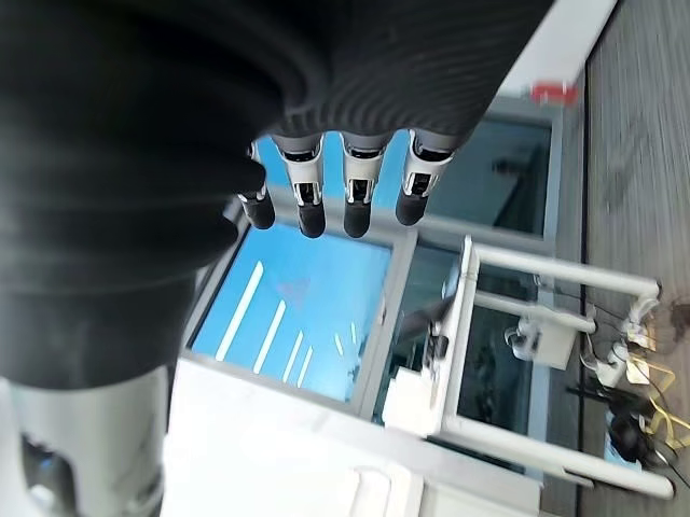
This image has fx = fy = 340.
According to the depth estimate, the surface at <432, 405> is 1015 millimetres from the camera.
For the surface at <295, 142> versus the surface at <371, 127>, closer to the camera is the surface at <371, 127>.
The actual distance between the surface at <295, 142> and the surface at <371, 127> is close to 42 millimetres.
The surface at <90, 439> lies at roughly 60 millimetres from the camera.
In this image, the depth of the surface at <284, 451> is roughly 1396 millimetres.
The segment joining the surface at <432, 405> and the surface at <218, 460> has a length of 918 millimetres.
